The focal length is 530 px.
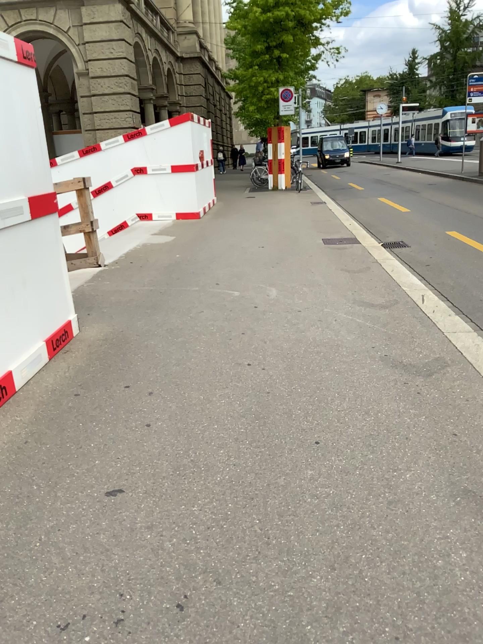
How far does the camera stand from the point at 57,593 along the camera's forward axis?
1.78 metres

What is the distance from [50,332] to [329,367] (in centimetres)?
200

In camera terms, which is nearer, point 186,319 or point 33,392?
point 33,392

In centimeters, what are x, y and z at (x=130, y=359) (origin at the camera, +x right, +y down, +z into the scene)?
(-78, 28, 370)

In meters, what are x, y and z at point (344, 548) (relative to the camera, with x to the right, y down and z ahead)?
(0.37, 0.83, 1.94)

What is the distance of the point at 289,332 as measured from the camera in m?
4.14

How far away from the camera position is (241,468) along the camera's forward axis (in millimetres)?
2443

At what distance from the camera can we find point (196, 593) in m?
1.75

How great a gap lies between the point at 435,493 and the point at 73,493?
5.05ft

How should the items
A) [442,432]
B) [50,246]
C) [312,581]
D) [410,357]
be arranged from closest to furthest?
[312,581] < [442,432] < [410,357] < [50,246]

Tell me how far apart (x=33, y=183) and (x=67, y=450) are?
1.97 m

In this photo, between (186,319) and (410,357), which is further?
(186,319)

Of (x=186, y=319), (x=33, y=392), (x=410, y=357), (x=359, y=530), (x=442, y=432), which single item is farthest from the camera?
(x=186, y=319)

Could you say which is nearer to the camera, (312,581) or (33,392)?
(312,581)

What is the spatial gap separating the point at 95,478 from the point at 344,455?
1.15m

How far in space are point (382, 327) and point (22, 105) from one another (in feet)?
9.95

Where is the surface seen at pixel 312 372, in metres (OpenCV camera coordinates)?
(0.45, 0.34, 3.43)

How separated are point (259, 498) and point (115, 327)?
2.52m

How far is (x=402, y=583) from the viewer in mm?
1778

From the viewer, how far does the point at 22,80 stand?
11.6 feet

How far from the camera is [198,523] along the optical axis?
6.86 ft

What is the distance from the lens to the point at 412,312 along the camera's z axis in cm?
457

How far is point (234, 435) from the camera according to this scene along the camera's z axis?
2721 mm
